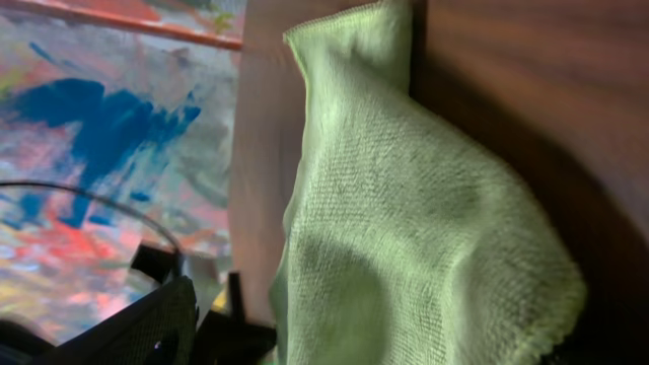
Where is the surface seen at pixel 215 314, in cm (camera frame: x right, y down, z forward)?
(-9.1, 11.5, 28.2)

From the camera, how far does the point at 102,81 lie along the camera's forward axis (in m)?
0.941

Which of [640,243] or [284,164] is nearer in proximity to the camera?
[640,243]

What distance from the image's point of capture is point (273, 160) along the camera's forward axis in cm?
37.4

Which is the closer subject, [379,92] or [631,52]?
[631,52]

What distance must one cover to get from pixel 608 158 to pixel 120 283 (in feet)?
4.842

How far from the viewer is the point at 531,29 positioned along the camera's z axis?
84 millimetres

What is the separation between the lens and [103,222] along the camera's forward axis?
1.114 m

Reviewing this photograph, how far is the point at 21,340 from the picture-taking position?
16.8 cm

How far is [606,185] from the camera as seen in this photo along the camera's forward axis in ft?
0.220

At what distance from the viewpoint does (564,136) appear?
76 millimetres

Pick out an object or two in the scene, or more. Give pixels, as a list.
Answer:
- cloth (406, 233)

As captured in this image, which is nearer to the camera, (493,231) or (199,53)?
(493,231)

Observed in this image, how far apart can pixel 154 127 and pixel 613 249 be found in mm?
1150

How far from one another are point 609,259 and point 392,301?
0.230 feet

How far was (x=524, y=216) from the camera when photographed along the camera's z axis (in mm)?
77

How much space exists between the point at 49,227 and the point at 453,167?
4.443 ft

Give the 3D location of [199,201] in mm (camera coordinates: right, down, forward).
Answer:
(-442, 73, 1188)
